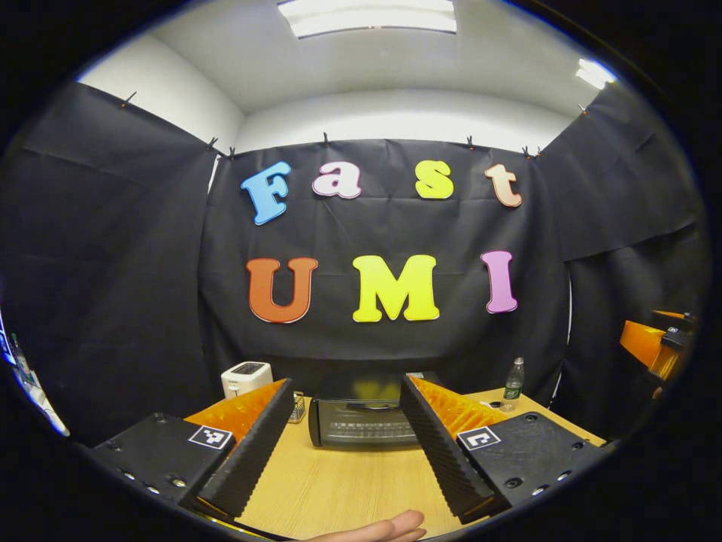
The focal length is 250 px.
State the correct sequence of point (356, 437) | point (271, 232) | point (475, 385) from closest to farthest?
point (356, 437) < point (475, 385) < point (271, 232)

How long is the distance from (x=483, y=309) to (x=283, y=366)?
2.668 ft

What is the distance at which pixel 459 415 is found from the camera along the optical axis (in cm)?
8.8

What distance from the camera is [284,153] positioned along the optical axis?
1.04 m

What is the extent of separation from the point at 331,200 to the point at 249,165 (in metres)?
0.52

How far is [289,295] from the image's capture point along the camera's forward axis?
35.54 inches

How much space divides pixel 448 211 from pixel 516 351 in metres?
0.74

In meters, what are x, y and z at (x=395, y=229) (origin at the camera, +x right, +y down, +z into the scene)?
(0.143, -0.193, 0.955)

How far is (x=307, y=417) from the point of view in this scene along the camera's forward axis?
594 mm

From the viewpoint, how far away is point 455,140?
1091 mm

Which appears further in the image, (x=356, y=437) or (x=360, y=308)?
(x=360, y=308)

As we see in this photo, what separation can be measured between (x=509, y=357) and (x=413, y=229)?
733mm

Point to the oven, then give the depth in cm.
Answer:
(363,421), 41.9 cm

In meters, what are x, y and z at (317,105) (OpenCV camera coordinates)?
(-0.305, -1.409, 1.362)

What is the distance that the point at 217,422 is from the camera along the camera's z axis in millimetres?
75

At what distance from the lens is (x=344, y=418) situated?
419 mm

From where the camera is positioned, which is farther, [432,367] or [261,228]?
[261,228]

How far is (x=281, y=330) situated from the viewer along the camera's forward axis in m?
0.86
